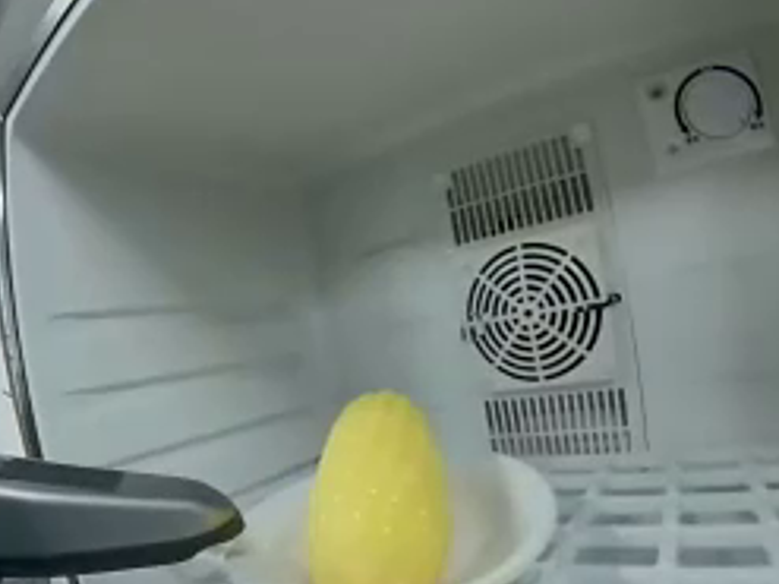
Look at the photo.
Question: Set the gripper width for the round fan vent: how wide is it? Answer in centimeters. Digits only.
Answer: 8.1

